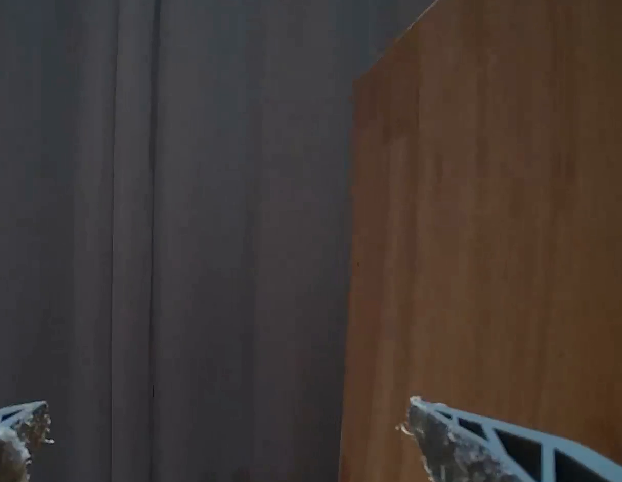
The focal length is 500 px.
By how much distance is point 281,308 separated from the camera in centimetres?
94.2

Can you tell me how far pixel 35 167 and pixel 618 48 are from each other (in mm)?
945

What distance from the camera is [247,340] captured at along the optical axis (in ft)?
3.05

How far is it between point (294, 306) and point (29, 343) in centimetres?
51.0

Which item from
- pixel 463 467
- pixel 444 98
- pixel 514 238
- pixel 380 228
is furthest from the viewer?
pixel 380 228

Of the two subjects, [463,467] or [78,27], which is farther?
[78,27]

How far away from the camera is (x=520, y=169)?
18.5cm

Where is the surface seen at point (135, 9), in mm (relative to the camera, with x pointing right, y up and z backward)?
(-323, 443, -901)

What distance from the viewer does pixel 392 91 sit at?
1.048 feet

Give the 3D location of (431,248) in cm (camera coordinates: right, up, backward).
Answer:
(6.2, -0.3, -26.0)

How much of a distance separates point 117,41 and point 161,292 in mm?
484

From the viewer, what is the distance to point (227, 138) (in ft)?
3.09

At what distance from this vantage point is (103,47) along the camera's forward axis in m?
0.89

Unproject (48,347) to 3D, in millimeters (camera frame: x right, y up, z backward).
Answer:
(-488, -199, -862)

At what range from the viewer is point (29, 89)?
865 millimetres

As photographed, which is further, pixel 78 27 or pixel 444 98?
pixel 78 27

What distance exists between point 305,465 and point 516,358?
0.85m

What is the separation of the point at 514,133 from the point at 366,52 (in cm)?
87.4

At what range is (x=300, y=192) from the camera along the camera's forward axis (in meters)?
0.96

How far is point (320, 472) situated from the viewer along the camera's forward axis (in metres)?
0.94

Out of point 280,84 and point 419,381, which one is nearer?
point 419,381

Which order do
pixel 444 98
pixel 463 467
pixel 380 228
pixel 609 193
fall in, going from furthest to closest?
pixel 380 228 > pixel 444 98 > pixel 609 193 > pixel 463 467

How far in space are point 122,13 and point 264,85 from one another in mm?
303
